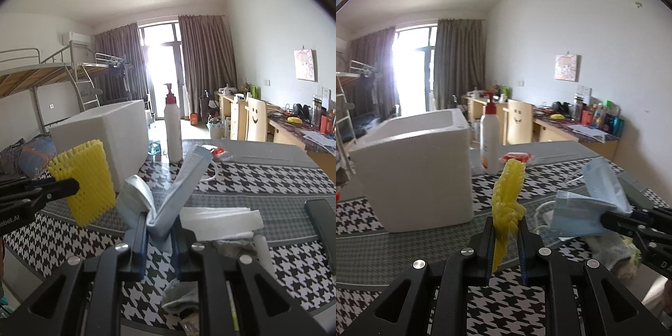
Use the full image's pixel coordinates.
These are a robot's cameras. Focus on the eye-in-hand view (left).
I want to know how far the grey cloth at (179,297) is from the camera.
approximately 4.8 inches
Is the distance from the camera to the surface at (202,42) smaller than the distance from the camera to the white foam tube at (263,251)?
no
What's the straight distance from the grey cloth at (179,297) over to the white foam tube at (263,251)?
approximately 4.8 inches
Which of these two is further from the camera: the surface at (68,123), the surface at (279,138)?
the surface at (279,138)
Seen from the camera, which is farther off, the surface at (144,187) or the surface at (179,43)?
the surface at (179,43)
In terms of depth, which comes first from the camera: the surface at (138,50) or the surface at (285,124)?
the surface at (285,124)
